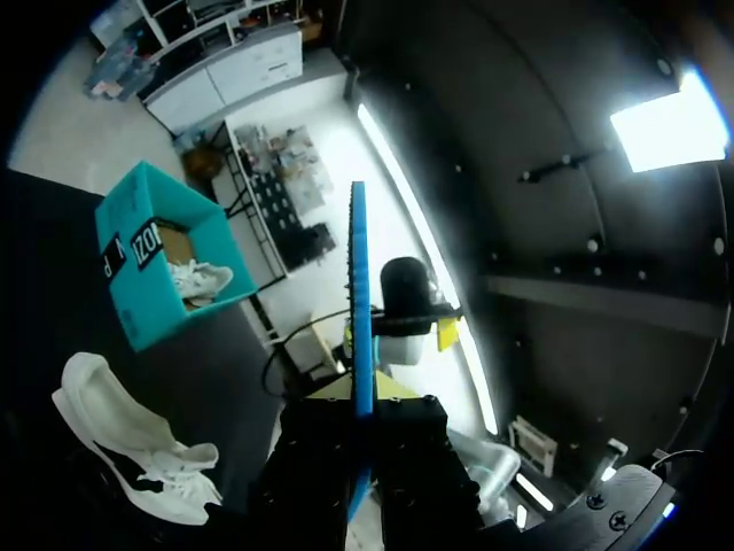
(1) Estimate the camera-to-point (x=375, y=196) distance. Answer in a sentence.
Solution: In this image, the depth of point (x=375, y=196) is roughly 3.23 m.
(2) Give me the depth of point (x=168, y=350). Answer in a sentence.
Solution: The z-distance from the camera to point (x=168, y=350) is 0.34 m.
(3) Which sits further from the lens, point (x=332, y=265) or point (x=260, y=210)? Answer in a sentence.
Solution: Of point (x=260, y=210) and point (x=332, y=265), the more distant from the viewpoint is point (x=332, y=265).
